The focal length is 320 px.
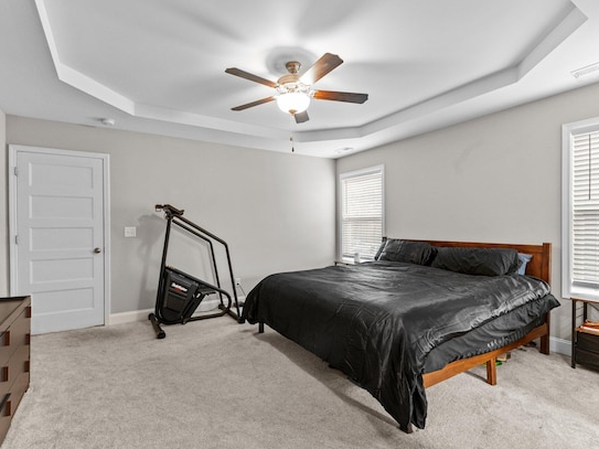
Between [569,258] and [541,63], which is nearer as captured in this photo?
[541,63]

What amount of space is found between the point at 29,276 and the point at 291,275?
2932 mm

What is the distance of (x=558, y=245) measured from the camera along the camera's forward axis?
325 cm

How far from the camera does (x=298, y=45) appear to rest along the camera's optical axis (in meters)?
2.49

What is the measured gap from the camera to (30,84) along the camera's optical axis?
103 inches

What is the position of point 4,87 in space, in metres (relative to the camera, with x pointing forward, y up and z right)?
(2.64, 1.20, -2.58)

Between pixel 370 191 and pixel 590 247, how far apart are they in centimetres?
284

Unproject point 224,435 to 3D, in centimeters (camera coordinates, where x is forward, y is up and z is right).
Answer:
(188, -125, -45)

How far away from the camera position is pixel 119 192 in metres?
3.91

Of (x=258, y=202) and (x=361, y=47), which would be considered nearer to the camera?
(x=361, y=47)

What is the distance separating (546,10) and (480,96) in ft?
3.51

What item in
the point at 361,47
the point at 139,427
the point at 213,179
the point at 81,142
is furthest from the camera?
the point at 213,179

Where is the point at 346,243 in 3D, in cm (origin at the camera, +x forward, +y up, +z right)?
(589, -34, 84)

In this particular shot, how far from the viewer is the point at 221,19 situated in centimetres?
213

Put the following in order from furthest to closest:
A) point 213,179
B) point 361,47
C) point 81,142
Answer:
point 213,179, point 81,142, point 361,47

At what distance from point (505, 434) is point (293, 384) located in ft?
4.47

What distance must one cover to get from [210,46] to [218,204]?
2.51 m

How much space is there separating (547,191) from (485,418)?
2.34 metres

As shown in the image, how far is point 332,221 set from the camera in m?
6.01

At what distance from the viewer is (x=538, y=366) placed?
2.89m

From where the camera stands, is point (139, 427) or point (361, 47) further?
point (361, 47)

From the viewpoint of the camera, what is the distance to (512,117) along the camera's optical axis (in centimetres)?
357

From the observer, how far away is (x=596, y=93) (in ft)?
9.96
